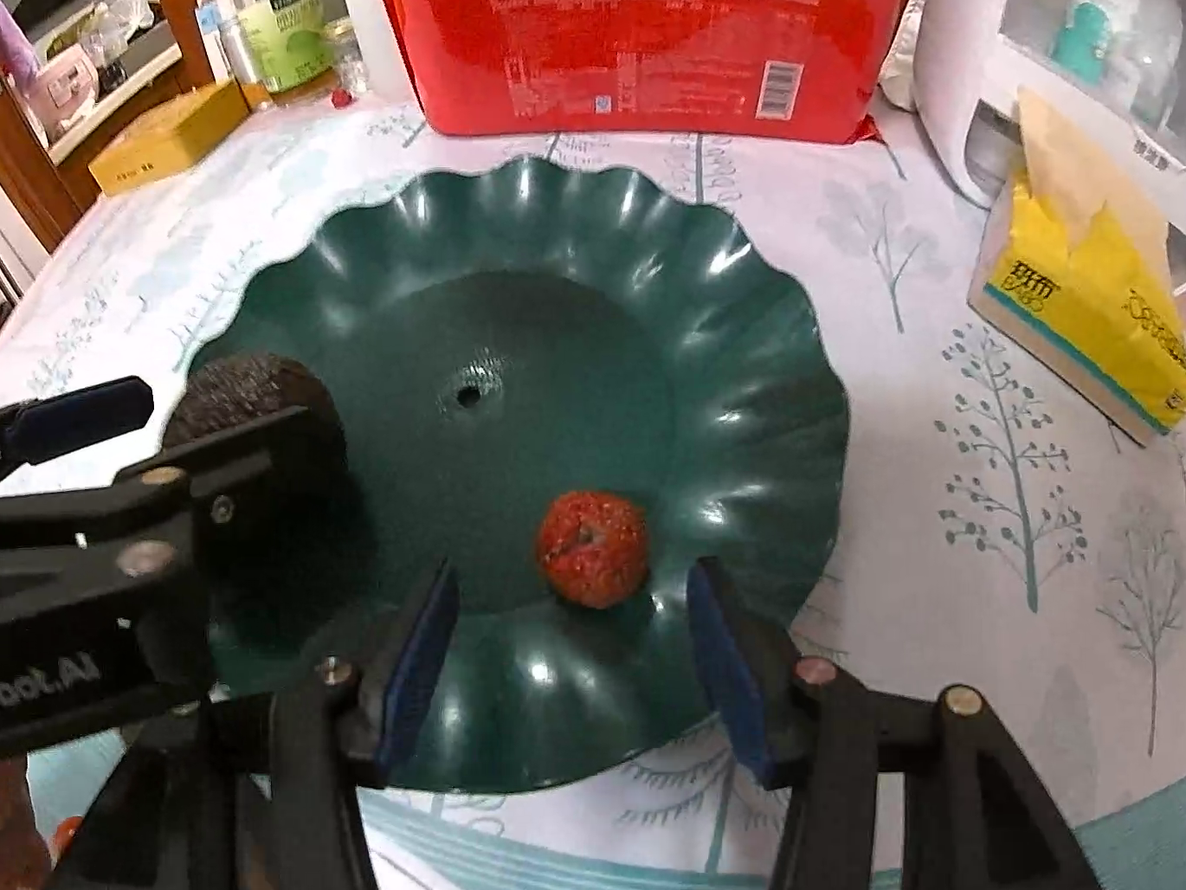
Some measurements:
- the wrinkled red fruit seen at (591, 543) measured width: 3 cm.
